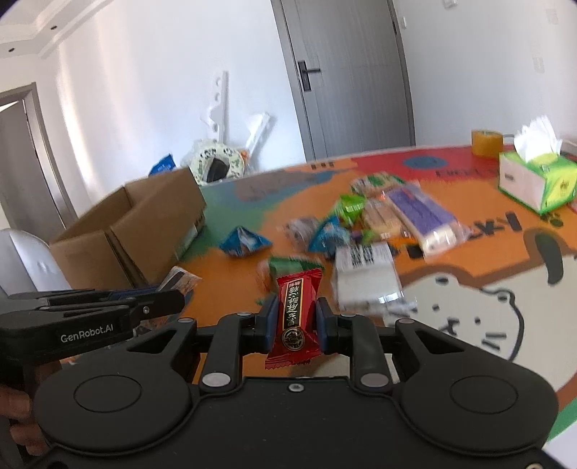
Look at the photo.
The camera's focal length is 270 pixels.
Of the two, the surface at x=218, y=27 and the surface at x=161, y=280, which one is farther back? the surface at x=218, y=27
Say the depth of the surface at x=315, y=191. Roughly 468mm.
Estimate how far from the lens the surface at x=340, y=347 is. It's 93mm away.
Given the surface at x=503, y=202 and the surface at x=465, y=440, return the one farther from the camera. Looks like the surface at x=503, y=202.
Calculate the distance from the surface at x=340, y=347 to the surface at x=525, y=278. It comes to 227mm.
